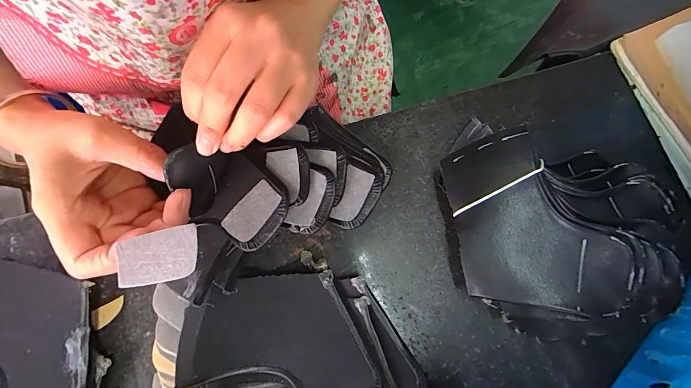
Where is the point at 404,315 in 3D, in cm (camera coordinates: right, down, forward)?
(4.4, 9.1, 24.8)

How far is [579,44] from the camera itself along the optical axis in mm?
349

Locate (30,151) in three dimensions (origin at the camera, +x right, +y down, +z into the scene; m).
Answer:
(-0.186, -0.025, 0.196)

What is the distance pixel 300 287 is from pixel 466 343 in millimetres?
128

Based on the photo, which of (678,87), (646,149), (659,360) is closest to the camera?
(659,360)

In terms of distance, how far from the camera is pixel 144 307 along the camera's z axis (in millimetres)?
249

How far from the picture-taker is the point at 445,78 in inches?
46.25

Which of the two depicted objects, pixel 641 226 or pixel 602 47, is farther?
pixel 602 47

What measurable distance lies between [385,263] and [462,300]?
0.063m

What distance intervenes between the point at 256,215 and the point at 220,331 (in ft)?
0.269

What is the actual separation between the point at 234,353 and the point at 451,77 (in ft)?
3.819

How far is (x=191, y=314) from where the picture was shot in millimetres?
226

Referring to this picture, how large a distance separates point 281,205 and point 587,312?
20.2 centimetres

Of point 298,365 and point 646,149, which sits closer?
point 298,365

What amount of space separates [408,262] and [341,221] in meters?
0.063

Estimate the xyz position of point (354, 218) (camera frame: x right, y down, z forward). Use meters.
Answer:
(0.007, 0.017, 0.239)

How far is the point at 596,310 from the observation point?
0.201 m

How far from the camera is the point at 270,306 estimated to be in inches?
9.35

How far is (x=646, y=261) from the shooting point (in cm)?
20.2

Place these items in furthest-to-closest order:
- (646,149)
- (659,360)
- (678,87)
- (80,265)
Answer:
(678,87) > (646,149) > (659,360) > (80,265)

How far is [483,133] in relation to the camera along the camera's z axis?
269 millimetres

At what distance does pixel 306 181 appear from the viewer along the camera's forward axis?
9.35 inches

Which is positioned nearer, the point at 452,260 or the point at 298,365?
the point at 298,365
